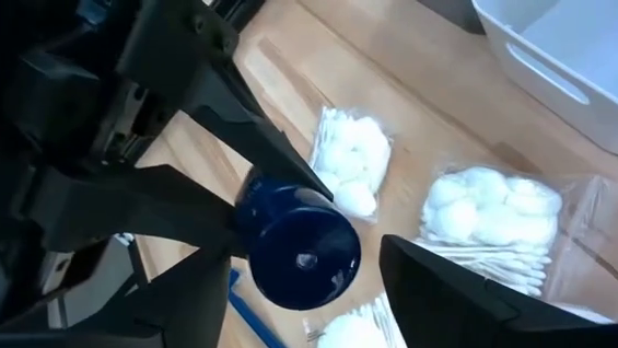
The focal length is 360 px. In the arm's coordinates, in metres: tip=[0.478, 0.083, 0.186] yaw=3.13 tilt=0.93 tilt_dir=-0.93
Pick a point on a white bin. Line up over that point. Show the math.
White bin: at (559, 38)
Spot straight below the gripper: (314, 256)
Offset right in the image ≈ 0.088 m
Offset up in the image ≈ 0.170 m
Image right, in the arm's axes = (cos(yaw), sin(yaw)) = (cos(3.13), sin(3.13)) = (-1.000, 0.012)
Image up, in the arm's axes = (-sin(yaw), cos(yaw)) = (-0.012, -1.000)
Move = offset right · image right + offset up · image up = 0.088 · (-1.000, 0.012) + 0.170 · (-0.012, -1.000) = (-0.090, -0.169) m
Goal = tip + move = (0.478, 0.083) + (-0.090, -0.169) = (0.388, -0.086) m
Length of the move = √((-0.090)² + (-0.169)²) = 0.191 m
Lined up before moving (within 0.02 m)? 0.191 ≥ 0.02, so no
